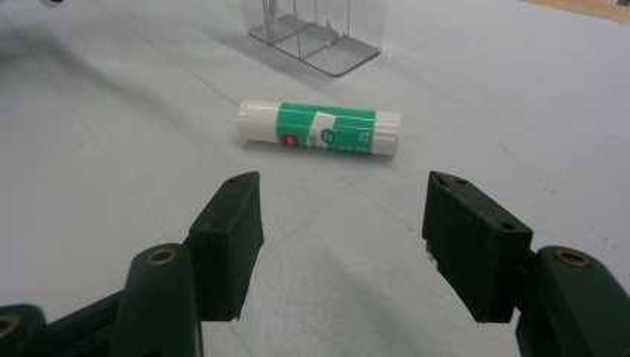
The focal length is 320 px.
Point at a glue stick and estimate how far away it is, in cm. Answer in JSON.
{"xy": [357, 130], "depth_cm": 18.2}
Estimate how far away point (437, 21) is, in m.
0.305
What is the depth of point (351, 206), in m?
0.173
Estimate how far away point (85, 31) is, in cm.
34.6
